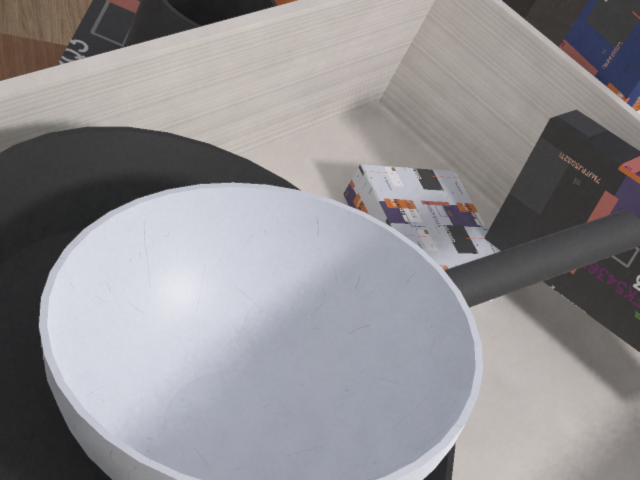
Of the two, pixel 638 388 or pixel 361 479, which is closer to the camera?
pixel 361 479

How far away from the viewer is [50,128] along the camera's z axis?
1.966 ft

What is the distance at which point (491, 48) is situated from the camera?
2.700 ft

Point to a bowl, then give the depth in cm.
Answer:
(256, 341), 56.6 cm

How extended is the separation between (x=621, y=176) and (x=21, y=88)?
346 millimetres

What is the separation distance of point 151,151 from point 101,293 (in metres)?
0.087

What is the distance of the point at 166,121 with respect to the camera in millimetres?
680

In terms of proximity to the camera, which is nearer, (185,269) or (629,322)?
(185,269)

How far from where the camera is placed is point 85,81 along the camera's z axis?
593mm

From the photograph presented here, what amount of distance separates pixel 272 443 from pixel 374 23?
1.149 ft

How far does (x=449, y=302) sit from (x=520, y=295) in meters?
0.284

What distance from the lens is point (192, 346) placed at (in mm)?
557

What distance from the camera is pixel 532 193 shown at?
0.752 metres

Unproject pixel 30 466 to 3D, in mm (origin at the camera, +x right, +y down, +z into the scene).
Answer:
(-113, 88, 488)

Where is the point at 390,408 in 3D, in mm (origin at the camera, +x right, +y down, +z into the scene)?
(30, 72, 535)

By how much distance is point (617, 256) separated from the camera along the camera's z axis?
28.71 inches

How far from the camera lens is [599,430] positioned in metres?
0.737

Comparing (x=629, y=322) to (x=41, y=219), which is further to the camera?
(x=629, y=322)
